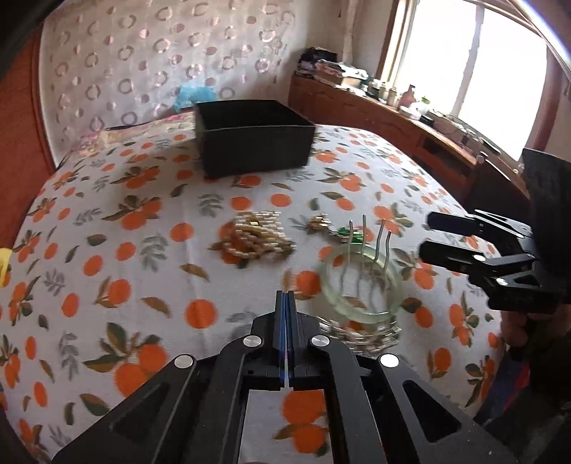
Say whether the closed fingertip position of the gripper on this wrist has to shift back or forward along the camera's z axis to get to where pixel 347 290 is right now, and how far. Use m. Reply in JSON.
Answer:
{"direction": "forward", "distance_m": 0.028}

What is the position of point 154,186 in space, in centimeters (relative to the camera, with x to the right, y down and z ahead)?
(-14.1, -6.1, 20.2)

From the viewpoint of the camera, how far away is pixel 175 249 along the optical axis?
0.514 feet

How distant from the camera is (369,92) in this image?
1411 millimetres

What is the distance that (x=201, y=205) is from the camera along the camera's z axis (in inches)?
7.57

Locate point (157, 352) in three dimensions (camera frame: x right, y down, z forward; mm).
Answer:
(-78, 66, 106)

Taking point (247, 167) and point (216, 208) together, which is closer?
point (216, 208)

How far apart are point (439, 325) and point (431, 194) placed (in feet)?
0.788

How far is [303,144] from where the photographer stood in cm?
23.6

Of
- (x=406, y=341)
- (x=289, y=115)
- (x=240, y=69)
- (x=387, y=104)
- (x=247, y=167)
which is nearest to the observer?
(x=406, y=341)

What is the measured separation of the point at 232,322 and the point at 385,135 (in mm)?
1515

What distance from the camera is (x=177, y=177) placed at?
21.6 centimetres

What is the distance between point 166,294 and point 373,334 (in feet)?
0.479

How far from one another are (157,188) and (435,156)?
1.373m

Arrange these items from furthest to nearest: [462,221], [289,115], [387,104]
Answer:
[387,104], [289,115], [462,221]

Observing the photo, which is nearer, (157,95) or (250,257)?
(250,257)

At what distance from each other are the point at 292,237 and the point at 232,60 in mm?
2104

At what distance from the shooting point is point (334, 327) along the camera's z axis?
0.444 ft

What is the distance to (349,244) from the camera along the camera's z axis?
18.5cm

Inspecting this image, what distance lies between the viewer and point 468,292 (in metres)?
0.176

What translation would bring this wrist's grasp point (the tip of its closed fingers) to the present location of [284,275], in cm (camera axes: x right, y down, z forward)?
(0.0, -1.1, 2.9)

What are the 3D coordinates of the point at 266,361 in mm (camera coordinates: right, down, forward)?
(-7, 43, 72)

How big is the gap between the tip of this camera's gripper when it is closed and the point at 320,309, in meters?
0.030

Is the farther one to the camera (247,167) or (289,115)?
(289,115)

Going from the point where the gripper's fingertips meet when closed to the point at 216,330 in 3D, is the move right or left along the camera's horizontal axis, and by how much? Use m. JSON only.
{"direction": "left", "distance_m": 0.042}

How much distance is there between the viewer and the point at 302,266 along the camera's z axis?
0.167m

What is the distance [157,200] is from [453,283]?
31.7cm
